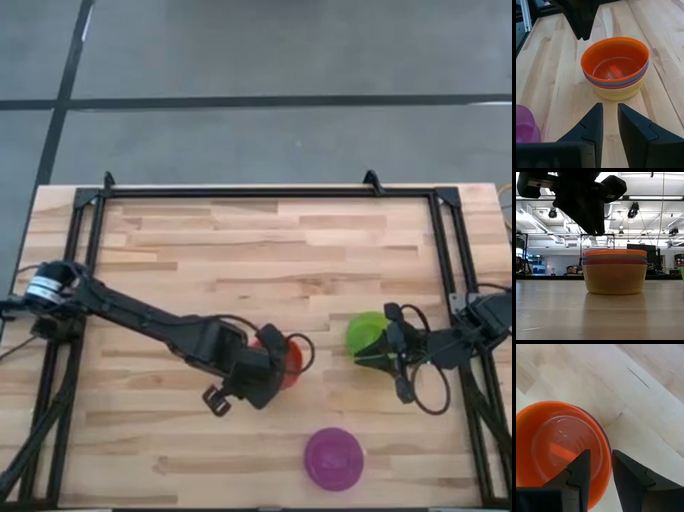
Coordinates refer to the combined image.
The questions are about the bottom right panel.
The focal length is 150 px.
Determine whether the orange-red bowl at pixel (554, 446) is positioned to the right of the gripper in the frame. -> No
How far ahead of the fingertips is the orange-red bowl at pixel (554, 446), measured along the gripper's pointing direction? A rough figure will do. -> Roughly 6 cm.
